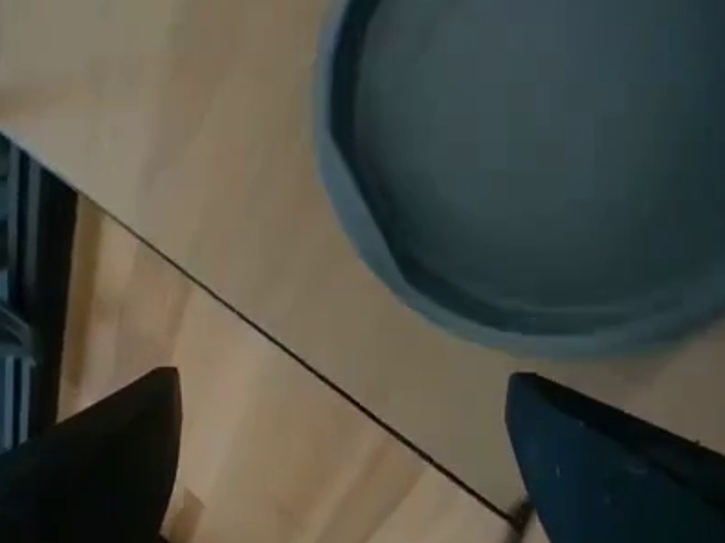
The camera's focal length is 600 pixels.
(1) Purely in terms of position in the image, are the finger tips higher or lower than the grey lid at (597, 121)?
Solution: Lower.
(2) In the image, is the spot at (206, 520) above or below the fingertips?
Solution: Below.
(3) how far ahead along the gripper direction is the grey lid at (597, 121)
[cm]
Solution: 3.7cm.
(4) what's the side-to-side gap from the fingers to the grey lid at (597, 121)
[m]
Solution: 0.053m to the right.
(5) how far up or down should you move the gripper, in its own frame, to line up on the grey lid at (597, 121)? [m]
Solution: 0.048m up.
